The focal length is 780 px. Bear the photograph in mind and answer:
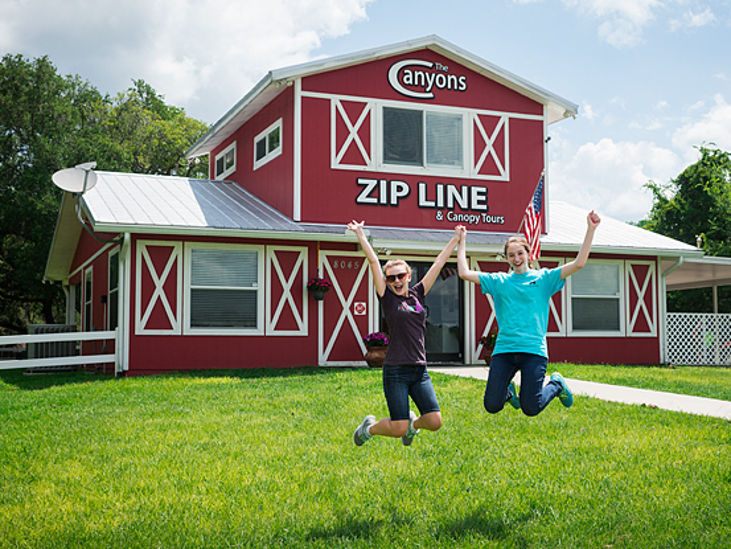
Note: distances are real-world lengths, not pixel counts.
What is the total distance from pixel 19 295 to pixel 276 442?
25.7m

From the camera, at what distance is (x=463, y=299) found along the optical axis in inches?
673

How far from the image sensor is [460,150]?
17.2 meters

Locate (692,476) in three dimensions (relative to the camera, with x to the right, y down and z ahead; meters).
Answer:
(2.64, 1.63, 6.23)

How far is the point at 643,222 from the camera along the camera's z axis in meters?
50.9

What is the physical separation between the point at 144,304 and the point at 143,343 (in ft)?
2.36

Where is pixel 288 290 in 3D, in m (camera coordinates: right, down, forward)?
(-1.55, 0.32, 15.71)

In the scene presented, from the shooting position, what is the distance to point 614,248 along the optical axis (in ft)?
57.1

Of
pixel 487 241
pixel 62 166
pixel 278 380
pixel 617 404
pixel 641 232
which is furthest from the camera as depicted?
pixel 62 166

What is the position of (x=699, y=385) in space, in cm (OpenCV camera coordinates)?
(560, 186, 1288)

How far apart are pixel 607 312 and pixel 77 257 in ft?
47.4

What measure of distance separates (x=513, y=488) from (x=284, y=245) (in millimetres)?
10332

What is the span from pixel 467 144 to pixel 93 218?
8061 mm

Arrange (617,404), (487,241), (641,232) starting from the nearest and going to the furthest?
(617,404)
(487,241)
(641,232)

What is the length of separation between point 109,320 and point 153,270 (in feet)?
8.64

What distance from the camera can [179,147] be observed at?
35.4m

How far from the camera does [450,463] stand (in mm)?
6813

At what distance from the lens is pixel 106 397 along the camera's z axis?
1114cm

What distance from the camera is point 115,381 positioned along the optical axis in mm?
13187

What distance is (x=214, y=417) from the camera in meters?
9.23

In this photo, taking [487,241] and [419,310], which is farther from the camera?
[487,241]

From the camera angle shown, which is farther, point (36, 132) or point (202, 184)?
point (36, 132)

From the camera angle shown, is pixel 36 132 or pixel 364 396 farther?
pixel 36 132
